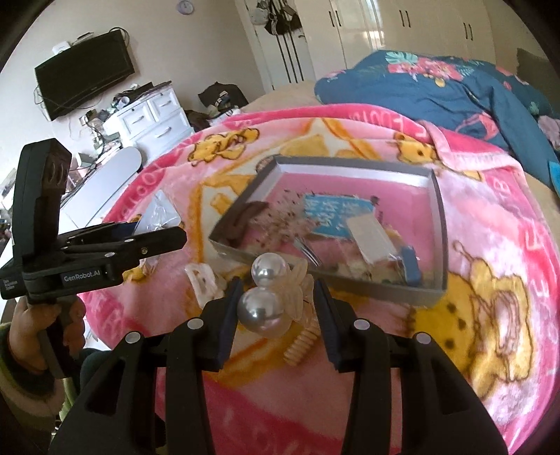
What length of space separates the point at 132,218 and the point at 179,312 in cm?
34.7

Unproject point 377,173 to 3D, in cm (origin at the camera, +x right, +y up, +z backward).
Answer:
(17.3, 9.9, -33.9)

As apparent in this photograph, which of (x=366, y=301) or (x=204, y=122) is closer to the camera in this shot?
(x=366, y=301)

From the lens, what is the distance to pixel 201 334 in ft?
0.229

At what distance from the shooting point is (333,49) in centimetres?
173.0

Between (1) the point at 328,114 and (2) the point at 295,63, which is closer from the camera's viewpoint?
(1) the point at 328,114

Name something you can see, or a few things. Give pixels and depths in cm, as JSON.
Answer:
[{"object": "grey box", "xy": [442, 224], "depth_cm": 21.6}, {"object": "blue card", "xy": [333, 214], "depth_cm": 31.2}]

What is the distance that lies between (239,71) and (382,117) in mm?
2789

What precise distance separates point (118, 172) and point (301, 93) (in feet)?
3.813

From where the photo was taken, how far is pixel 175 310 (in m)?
0.257

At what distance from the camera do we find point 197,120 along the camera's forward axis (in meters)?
1.502

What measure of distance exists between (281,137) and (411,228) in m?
0.437

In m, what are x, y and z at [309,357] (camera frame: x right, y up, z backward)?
(0.031, -0.126, -0.185)

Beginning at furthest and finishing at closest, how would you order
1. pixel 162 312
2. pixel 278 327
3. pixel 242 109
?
pixel 242 109, pixel 162 312, pixel 278 327

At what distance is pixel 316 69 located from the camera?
2.010 meters

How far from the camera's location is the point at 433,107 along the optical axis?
364 mm

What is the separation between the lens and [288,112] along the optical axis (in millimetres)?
631

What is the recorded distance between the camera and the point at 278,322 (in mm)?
100
